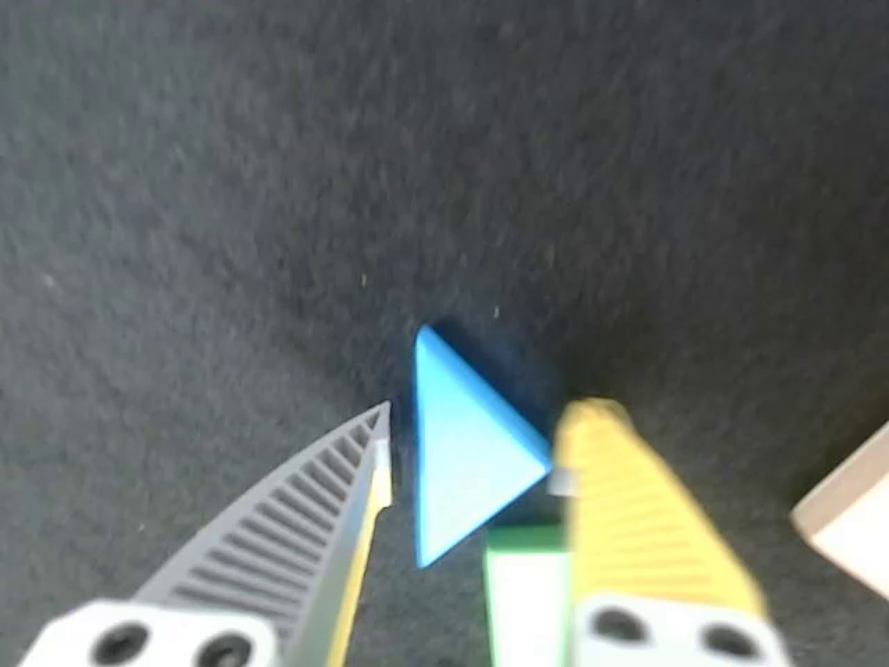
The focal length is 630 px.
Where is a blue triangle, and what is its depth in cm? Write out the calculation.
Location: (459, 450)
Edges: (416, 446), (549, 446)
Size in the image = 549 - 416 = 133 px
Real size ≈ 2.2 cm
Depth = focal length * real size / size in the image = 630 * 2.2 / 133 = 10.4 cm
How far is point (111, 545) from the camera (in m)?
0.122
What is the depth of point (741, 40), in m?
0.079
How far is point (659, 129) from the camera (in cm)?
8.4
